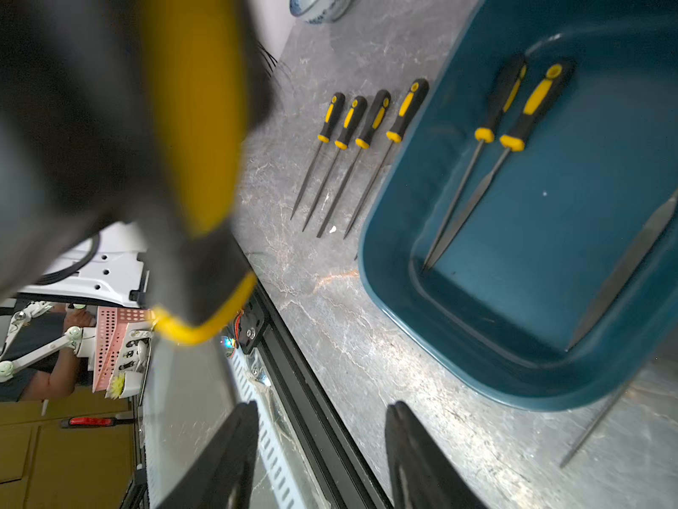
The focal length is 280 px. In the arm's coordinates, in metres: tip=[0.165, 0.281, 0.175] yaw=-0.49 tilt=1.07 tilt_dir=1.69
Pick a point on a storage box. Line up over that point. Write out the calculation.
Storage box: at (429, 334)
Going straight down, the gripper lands at: (487, 388)
Error right in the image ≈ -0.014 m
Error up in the image ≈ 0.032 m
Image right, in the arm's axes = (cos(yaw), sin(yaw)) = (cos(-0.49), sin(-0.49)) = (0.882, -0.471)
Image up, in the arm's axes = (-sin(yaw), cos(yaw)) = (0.471, 0.882)
Move = error right × image right + error up × image up = -0.014 × (0.882, -0.471) + 0.032 × (0.471, 0.882) = (0.003, 0.035) m
New position = tip + move = (0.165, 0.281) + (0.003, 0.035) = (0.168, 0.316) m
Distance to move = √(0.003² + 0.035²) = 0.035 m
Lined up already (within 0.02 m)? 0.035 ≥ 0.02, so no
